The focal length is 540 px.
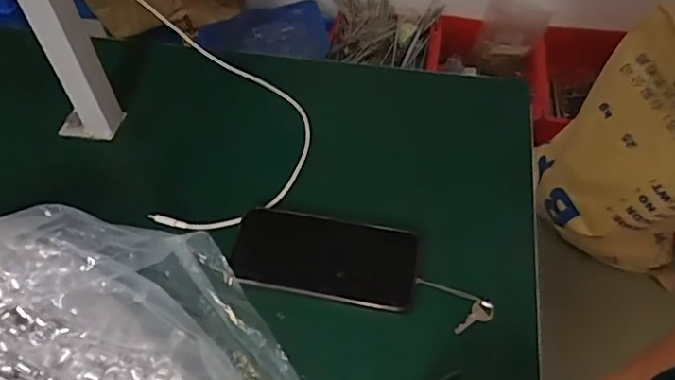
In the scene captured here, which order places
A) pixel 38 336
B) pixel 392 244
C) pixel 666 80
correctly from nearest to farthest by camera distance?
pixel 38 336
pixel 392 244
pixel 666 80

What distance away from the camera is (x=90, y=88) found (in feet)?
1.687

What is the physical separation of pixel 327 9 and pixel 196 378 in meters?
1.460

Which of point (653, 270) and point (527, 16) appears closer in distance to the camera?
point (653, 270)

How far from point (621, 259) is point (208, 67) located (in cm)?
107.1

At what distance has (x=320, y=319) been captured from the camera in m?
0.454

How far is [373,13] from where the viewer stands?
1508mm

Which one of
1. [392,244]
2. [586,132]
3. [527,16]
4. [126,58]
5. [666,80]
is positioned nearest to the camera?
[392,244]

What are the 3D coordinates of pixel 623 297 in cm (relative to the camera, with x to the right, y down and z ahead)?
(67.5, 25.3, 127.4)

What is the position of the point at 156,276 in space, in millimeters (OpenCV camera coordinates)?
(-149, 71, 446)

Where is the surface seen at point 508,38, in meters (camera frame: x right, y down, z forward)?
(0.503, -0.447, 1.590)

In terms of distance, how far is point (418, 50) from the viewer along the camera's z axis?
60.62 inches

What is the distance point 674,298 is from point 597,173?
0.425 metres

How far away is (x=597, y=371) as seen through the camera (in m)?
1.298

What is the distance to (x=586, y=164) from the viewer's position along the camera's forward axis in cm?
108.9

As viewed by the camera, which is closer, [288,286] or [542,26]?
[288,286]

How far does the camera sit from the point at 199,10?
5.288 feet

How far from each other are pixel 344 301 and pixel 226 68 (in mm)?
304

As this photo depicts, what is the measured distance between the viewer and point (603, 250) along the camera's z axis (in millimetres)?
1243

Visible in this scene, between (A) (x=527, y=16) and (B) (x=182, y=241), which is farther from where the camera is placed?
(A) (x=527, y=16)

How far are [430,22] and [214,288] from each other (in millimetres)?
1323

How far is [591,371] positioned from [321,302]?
110.7cm

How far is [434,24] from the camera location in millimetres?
1534
